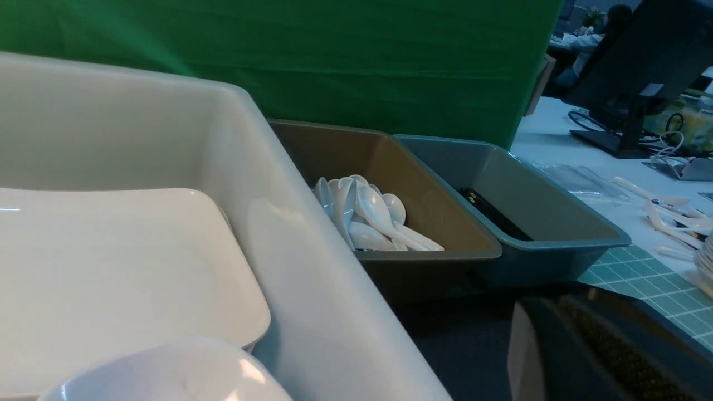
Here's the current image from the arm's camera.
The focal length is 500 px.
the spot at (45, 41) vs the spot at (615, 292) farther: the spot at (615, 292)
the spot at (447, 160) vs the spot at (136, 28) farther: the spot at (447, 160)
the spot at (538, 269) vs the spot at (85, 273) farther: the spot at (538, 269)
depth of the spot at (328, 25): 623 millimeters
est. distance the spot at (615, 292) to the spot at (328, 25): 494 millimeters
